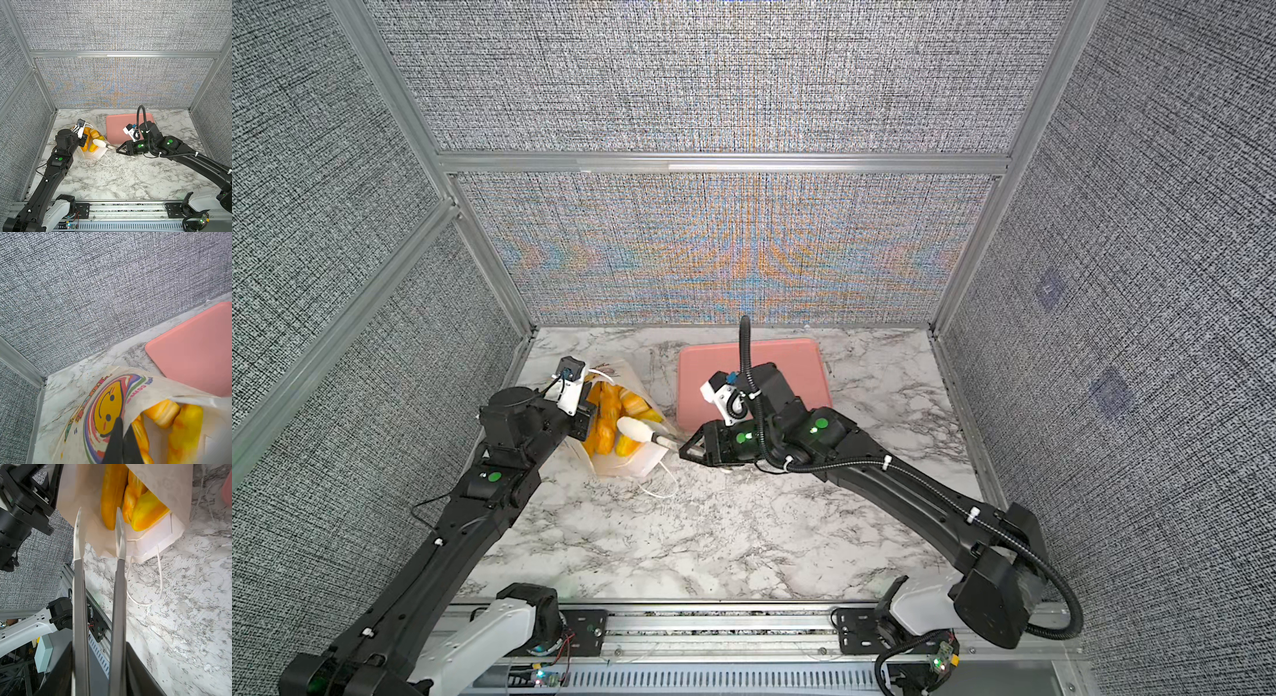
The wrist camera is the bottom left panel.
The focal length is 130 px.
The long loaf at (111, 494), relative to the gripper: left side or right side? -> Right, that's it.
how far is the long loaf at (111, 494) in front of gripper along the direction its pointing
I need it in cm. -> 22.0 cm in the pointing direction.
